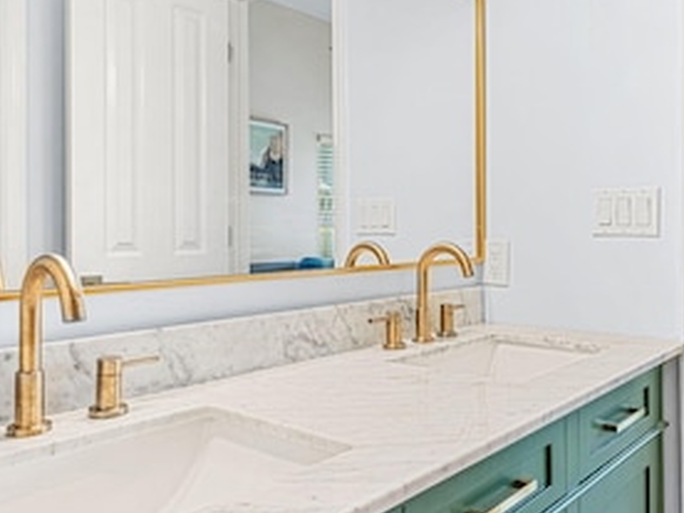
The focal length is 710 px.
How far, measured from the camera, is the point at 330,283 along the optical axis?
64.2 inches

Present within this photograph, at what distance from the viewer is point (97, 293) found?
119 centimetres

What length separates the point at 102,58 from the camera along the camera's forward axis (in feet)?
3.94

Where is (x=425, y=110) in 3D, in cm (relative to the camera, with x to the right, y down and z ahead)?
(23, -39, 186)

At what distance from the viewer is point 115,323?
1.21 metres

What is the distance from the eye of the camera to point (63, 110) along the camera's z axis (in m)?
1.16

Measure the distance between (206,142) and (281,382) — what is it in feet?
1.54

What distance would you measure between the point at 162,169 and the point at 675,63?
3.76ft

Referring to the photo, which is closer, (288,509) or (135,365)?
(288,509)

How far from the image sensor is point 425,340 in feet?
5.52

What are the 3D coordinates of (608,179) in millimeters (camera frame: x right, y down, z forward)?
(661, -190, 1691)

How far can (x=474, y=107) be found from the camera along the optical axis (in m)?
1.93

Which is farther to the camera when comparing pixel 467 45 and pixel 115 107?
pixel 467 45

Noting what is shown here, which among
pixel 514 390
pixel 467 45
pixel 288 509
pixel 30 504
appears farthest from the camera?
pixel 467 45

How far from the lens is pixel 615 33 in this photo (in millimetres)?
1662

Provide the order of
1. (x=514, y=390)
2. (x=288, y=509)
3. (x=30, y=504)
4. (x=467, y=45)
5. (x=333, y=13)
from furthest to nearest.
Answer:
1. (x=467, y=45)
2. (x=333, y=13)
3. (x=514, y=390)
4. (x=30, y=504)
5. (x=288, y=509)

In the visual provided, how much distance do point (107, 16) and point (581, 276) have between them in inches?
48.0

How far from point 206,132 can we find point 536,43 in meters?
0.96

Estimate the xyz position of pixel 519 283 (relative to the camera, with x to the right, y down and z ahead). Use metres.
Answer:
(0.49, 0.07, 1.90)

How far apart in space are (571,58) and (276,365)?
107 cm

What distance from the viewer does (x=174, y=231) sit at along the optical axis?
4.33 ft

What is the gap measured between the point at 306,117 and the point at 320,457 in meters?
0.86

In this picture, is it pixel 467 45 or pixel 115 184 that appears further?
pixel 467 45
